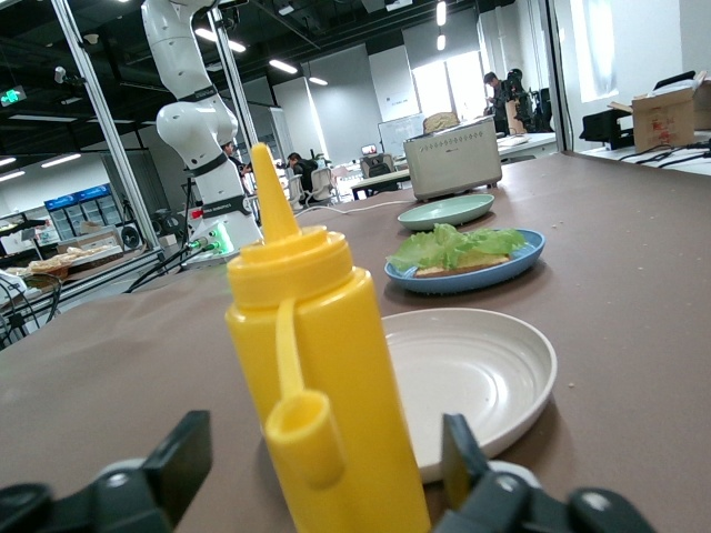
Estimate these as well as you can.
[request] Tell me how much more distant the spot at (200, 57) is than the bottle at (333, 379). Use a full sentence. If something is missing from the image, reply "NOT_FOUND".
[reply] The range offset of the spot at (200, 57) beyond the bottle at (333, 379) is 93.5 centimetres.
